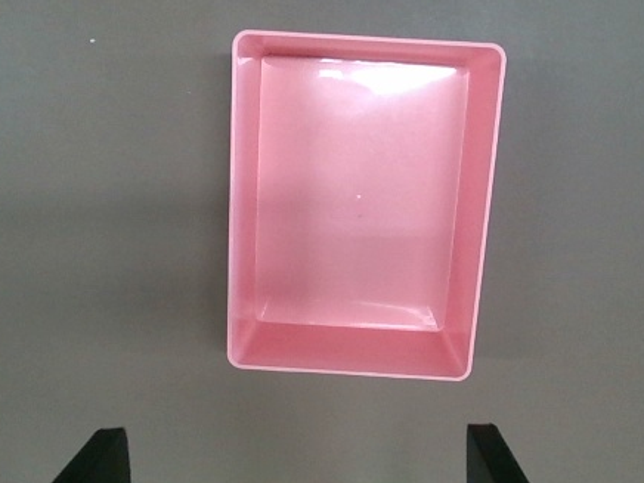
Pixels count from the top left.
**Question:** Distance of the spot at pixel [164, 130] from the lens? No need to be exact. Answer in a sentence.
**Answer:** From the viewpoint of this photo, the spot at pixel [164, 130] is 62 centimetres away.

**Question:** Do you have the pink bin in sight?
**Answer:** Yes

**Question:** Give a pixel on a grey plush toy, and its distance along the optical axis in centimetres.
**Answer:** I can't spot any grey plush toy.

